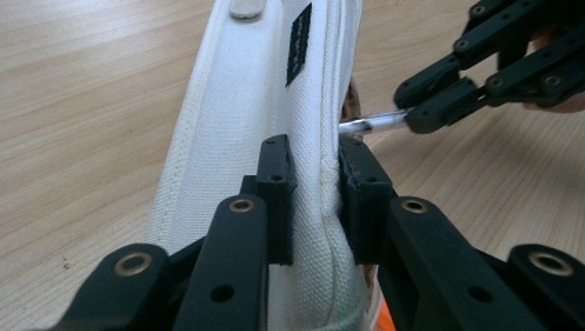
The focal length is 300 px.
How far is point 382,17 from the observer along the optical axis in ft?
1.00

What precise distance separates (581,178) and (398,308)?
0.29 meters

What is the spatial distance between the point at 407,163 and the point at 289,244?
0.512 feet

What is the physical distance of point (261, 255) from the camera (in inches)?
2.40

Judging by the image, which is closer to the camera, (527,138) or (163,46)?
(163,46)

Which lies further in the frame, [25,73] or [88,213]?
[25,73]

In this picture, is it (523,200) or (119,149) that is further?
(523,200)

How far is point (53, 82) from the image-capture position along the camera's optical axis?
18.3 cm

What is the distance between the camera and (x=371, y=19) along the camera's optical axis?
0.30 meters

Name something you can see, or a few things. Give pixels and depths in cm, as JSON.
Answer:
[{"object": "pen", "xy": [369, 123], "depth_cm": 18.0}]

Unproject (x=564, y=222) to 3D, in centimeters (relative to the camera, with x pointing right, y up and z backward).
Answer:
(20.6, -4.3, -22.5)

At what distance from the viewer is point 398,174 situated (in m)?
0.21

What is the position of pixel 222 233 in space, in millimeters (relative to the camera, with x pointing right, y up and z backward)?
(-16, -15, -67)

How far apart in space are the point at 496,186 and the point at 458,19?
215 millimetres

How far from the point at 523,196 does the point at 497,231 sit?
4.6 cm

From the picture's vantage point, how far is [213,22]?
22.7 cm

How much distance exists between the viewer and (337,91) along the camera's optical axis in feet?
0.38

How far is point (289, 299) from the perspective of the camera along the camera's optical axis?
8.9 cm
